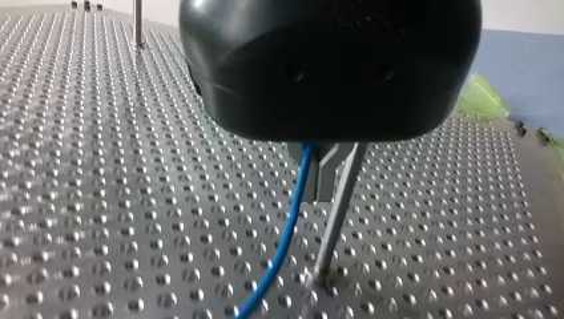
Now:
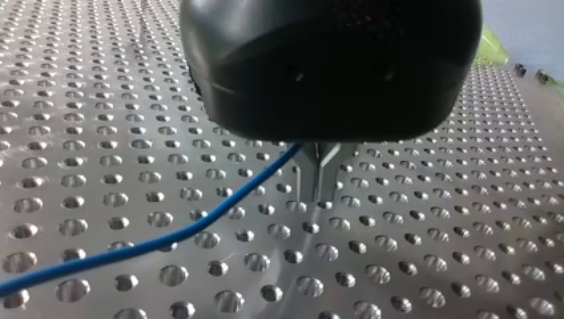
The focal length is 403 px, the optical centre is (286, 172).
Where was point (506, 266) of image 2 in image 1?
out of view
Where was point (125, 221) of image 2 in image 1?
out of view
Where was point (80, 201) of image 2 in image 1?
out of view
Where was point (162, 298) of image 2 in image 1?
out of view
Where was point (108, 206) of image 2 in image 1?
out of view
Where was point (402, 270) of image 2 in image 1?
out of view
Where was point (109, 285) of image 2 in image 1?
out of view
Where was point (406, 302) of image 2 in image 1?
out of view
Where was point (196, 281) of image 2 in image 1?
out of view
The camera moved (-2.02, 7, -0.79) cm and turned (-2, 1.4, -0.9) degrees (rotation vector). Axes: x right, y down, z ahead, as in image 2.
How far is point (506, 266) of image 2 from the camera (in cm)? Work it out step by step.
Match in image 1: out of view, so can't triangulate
Estimated depth ≈ 16.8 cm
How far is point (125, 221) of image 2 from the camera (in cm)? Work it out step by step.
Match in image 1: out of view, so can't triangulate
Estimated depth ≈ 14.4 cm
